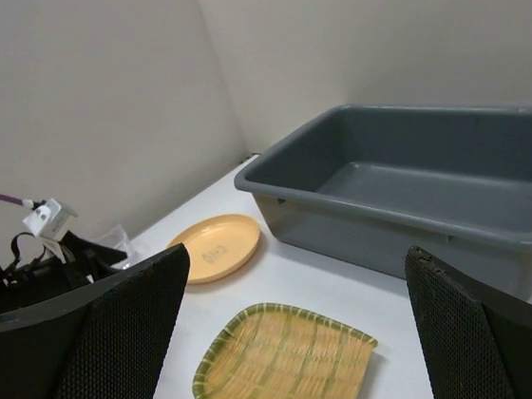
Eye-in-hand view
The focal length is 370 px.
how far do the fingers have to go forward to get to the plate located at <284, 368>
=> 6.7 centimetres along the approach axis.
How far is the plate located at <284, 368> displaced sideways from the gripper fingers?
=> For the plate located at <284, 368>: 2.8 centimetres left.
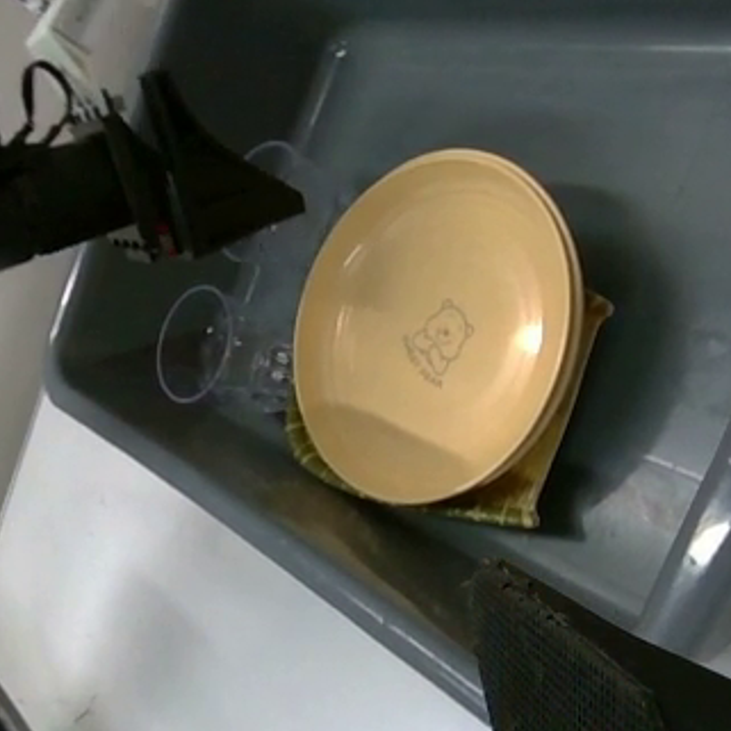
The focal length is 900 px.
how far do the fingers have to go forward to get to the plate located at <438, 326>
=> 31.5 centimetres along the approach axis.
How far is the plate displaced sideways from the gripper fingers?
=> For the plate: 11.8 centimetres right.
